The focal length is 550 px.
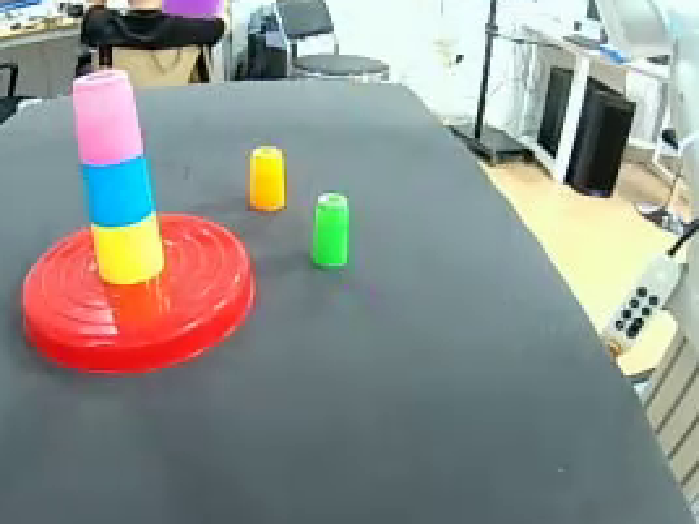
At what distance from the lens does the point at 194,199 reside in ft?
1.73

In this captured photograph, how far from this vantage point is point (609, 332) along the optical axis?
593 mm

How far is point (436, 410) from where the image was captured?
0.32 metres

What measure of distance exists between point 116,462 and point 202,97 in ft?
2.27

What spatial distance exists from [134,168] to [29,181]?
328 mm

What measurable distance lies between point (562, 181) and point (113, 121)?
2.77m

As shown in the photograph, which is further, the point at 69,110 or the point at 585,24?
the point at 585,24

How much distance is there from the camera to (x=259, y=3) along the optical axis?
9.952 feet

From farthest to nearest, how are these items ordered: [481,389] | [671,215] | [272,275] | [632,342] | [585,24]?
[585,24] > [671,215] > [632,342] > [272,275] > [481,389]

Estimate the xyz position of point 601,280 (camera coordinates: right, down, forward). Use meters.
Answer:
(0.981, 0.025, 1.984)

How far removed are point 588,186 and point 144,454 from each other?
2.82 meters

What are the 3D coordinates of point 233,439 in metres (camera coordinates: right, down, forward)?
(-0.063, 0.097, 0.284)

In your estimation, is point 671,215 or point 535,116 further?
point 535,116

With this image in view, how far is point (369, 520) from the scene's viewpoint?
9.88 inches

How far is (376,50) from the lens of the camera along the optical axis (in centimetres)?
331.1

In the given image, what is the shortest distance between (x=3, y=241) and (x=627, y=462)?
54.3cm

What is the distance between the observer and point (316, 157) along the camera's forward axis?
2.072 ft

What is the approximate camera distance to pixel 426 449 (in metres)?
0.29

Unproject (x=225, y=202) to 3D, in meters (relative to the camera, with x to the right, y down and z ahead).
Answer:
(-0.118, -0.060, 0.526)

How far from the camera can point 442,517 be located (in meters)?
0.26

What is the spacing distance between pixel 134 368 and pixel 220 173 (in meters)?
0.31

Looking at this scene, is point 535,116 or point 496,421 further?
point 535,116

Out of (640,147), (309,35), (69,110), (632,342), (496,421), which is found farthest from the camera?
(640,147)
